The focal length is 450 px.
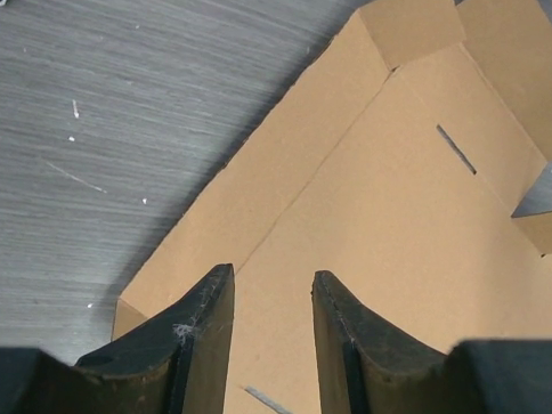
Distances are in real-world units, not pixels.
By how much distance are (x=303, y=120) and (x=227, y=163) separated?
0.219 ft

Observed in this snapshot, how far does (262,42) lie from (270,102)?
0.130 feet

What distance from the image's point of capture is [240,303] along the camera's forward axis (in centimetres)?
31.1

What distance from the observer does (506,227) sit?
0.411 meters

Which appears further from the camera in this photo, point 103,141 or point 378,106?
point 378,106

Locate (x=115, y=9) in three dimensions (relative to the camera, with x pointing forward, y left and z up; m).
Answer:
(0.269, 0.096, 0.118)

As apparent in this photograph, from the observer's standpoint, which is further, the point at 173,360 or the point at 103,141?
the point at 103,141

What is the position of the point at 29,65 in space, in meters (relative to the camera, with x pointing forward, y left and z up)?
(0.253, 0.140, 0.080)

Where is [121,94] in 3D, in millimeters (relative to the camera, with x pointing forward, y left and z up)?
(273, 94, 69)

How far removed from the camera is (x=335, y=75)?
325 mm

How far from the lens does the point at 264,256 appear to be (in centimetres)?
31.6

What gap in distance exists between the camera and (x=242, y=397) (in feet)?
1.036

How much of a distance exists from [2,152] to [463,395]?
276 millimetres

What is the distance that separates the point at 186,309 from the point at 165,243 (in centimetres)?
17.9

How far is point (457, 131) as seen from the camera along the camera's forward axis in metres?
0.380

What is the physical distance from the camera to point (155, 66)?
280 millimetres

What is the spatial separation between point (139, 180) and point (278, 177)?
9.4cm

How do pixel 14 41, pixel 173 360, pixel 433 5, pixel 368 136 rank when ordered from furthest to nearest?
pixel 368 136
pixel 433 5
pixel 14 41
pixel 173 360

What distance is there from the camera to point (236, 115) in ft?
0.994

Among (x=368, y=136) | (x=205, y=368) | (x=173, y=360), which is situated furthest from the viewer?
(x=368, y=136)

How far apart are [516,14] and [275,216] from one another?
0.238m

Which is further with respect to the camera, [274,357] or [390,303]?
[390,303]

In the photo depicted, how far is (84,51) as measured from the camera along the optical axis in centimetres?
26.4
